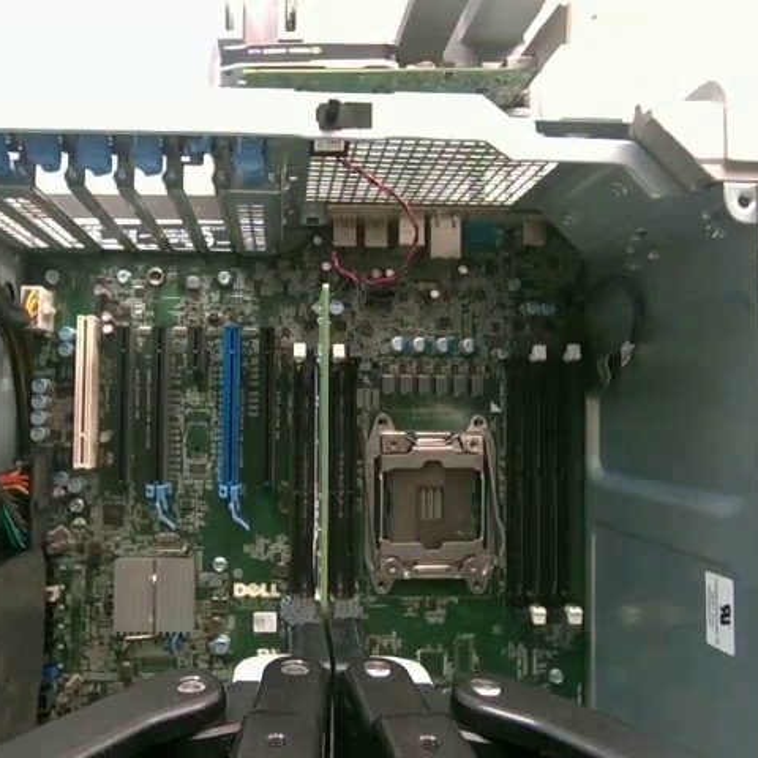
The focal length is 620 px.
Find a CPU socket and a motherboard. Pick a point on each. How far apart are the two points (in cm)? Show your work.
CPU socket: pixel (431, 480), depth: about 35.9 cm
Motherboard: pixel (285, 427), depth: about 36.1 cm
Offset in the image plane: about 9.0 cm
Depth offset = 36.1 - 35.9 = 0.2 cm
Total distance = sqrt(offset in the image plane^2 + depth offset^2) = sqrt(9.0^2 + 0.2^2) = 9.0 cm
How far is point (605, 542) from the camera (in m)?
0.34
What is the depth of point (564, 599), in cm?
35.6
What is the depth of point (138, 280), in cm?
36.4
